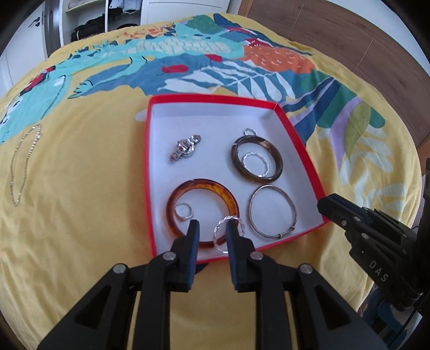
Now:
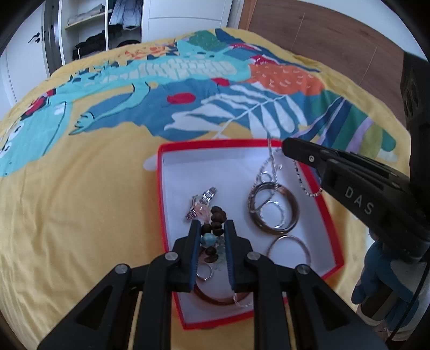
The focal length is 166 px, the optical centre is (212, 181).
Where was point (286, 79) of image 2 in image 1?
[277, 59]
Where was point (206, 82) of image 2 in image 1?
[199, 56]
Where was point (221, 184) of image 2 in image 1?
[206, 133]
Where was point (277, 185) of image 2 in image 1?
[261, 139]
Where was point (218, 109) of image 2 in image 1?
[209, 76]
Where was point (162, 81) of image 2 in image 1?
[158, 56]
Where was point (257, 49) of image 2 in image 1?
[253, 33]
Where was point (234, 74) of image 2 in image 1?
[228, 52]
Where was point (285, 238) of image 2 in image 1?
[268, 187]
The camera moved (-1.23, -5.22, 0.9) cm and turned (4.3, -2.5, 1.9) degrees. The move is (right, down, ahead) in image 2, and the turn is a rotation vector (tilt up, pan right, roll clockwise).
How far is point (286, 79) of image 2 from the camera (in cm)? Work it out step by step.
In image 1: (277, 59)
Lens distortion: too large to triangulate
Estimated depth: about 39.0 cm
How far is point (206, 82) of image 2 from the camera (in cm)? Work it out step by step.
In image 1: (199, 56)
Lens distortion: too large to triangulate
Estimated depth: about 37.0 cm
